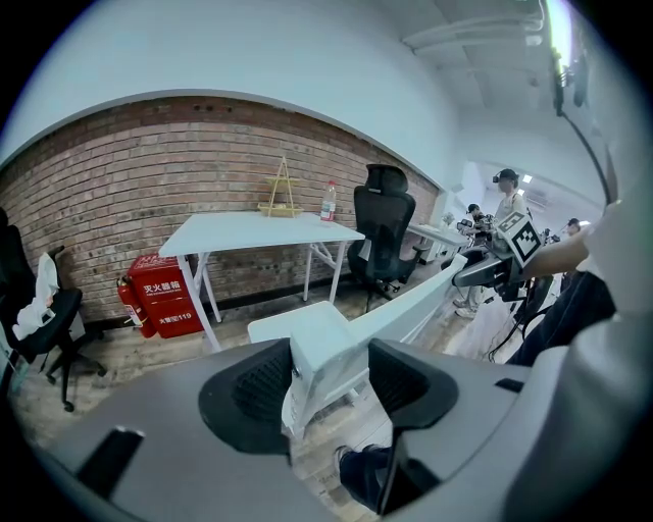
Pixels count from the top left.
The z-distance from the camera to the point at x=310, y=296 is 143.4 centimetres.
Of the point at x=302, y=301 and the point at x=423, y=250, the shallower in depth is the point at x=423, y=250.
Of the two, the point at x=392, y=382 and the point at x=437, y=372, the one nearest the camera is the point at x=437, y=372.
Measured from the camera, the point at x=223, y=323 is 96.3 centimetres away.
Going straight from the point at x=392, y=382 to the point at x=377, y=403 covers 93.3 centimetres.
